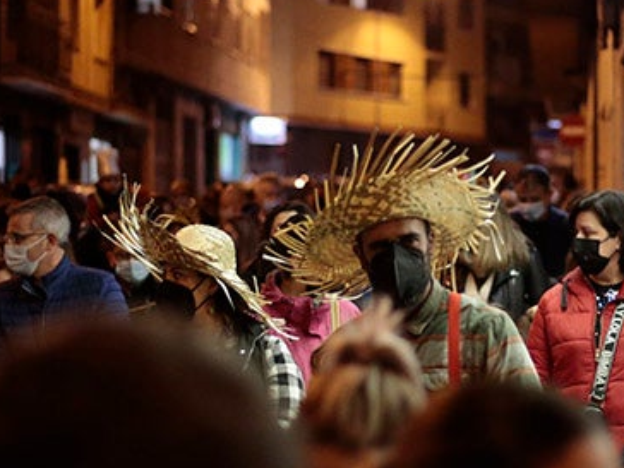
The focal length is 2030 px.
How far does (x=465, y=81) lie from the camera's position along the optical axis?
7496 cm

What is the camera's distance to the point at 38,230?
943cm

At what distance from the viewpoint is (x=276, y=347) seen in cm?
774

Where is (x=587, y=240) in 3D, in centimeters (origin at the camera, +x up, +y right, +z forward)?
(-3, 122, 894)

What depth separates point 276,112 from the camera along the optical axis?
220 ft

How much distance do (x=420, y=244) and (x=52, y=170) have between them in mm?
40014

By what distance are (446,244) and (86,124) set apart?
41.7 metres

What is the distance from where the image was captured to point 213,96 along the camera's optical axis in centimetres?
5940

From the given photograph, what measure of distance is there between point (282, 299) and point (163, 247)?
1.75 feet

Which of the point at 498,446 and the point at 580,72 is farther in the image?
the point at 580,72

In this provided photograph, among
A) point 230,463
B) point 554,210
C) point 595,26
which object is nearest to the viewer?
point 230,463

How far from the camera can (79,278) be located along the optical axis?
31.0ft

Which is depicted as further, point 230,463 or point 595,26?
point 595,26

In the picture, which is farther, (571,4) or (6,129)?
(6,129)

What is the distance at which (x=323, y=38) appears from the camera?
67330 mm

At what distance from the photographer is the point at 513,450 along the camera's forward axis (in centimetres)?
262

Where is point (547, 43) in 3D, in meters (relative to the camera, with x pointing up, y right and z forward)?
(4.01, 4.96, 42.53)

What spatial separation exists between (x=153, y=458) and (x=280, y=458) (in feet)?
0.45

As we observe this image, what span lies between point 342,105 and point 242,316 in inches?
2385

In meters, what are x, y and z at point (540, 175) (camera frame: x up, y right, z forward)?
(0.46, 1.82, 16.08)

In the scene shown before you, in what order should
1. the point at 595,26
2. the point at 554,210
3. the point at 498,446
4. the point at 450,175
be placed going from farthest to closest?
the point at 595,26
the point at 554,210
the point at 450,175
the point at 498,446

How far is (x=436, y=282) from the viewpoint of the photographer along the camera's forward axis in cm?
747

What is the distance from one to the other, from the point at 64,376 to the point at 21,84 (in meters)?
40.9
